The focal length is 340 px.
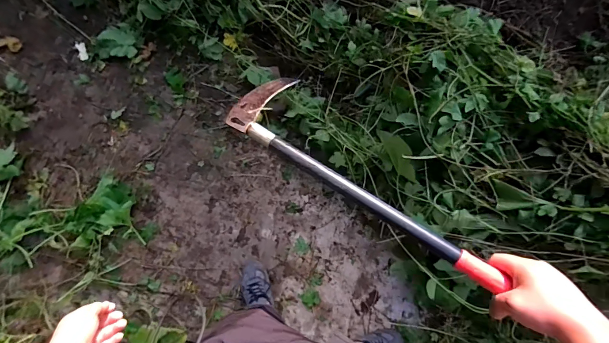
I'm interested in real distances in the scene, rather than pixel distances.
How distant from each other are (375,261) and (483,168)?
0.523 meters

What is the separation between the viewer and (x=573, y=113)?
840mm

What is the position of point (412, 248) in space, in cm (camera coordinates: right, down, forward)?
(36.4, 26.1, 116.0)

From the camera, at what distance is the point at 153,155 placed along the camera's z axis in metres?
1.384

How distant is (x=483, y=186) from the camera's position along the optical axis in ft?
3.080

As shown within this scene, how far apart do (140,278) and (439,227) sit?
1.060 m

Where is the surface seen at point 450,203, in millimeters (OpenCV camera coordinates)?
(416, 93, 980)

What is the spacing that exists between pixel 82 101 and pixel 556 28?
74.16 inches

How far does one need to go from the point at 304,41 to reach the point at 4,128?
4.044 feet

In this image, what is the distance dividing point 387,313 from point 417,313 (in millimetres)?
107

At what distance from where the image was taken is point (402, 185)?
106.6cm

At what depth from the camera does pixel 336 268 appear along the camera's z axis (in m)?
1.277

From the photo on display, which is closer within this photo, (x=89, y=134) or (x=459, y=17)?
(x=459, y=17)

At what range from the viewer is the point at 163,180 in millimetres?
1356

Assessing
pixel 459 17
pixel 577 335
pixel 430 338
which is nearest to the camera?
pixel 577 335

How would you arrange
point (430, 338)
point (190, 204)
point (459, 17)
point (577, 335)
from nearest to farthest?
point (577, 335)
point (459, 17)
point (430, 338)
point (190, 204)

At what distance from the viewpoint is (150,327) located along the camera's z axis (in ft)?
4.026

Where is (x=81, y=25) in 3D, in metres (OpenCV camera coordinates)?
(-0.962, -0.628, 1.479)

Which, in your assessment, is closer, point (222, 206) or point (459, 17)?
point (459, 17)

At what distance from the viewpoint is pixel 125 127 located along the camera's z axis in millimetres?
1399

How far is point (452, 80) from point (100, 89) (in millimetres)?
1352

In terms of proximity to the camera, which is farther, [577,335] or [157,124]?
[157,124]

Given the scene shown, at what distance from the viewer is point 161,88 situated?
55.94 inches
